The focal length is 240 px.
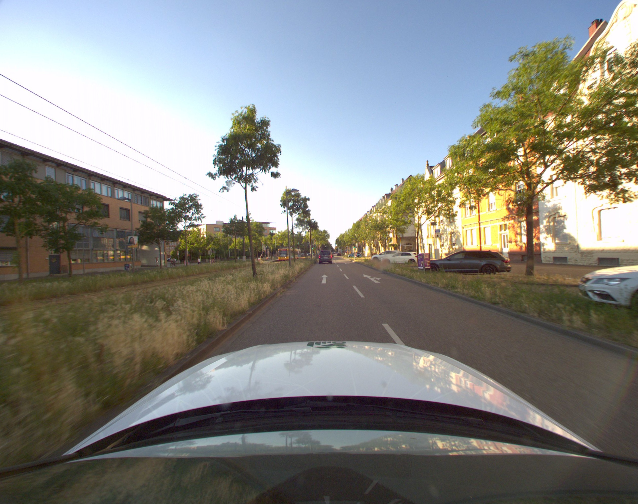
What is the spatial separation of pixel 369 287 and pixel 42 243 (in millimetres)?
38314

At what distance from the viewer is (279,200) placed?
78.3 feet

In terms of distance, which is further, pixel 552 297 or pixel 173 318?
pixel 552 297

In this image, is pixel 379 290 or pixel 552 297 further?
pixel 379 290

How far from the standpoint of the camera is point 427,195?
2056 cm

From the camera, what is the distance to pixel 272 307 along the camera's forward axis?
6733 mm

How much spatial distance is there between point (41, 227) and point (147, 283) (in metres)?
18.6

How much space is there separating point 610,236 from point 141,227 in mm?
48719

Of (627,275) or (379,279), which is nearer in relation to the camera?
(627,275)

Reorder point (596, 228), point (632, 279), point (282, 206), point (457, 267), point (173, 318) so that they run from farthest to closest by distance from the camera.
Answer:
point (282, 206), point (596, 228), point (457, 267), point (632, 279), point (173, 318)

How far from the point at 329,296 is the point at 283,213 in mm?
16122

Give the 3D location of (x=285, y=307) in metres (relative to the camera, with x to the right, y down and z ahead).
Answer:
(-1.07, 1.58, 6.72)

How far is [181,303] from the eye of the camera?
5295mm

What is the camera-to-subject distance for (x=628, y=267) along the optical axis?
17.3 feet

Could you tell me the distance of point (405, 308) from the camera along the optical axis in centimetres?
633

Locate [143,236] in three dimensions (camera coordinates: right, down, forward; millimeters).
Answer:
(-26250, -2063, 34826)

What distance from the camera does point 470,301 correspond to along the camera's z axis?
6.92 meters

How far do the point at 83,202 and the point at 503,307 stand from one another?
34.1m

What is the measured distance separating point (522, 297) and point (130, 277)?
19.0 m

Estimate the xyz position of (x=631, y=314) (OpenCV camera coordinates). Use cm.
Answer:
(584, 120, 453)

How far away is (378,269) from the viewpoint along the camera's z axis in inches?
789

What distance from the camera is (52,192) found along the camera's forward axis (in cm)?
1182

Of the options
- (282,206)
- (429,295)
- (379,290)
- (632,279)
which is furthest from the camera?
(282,206)
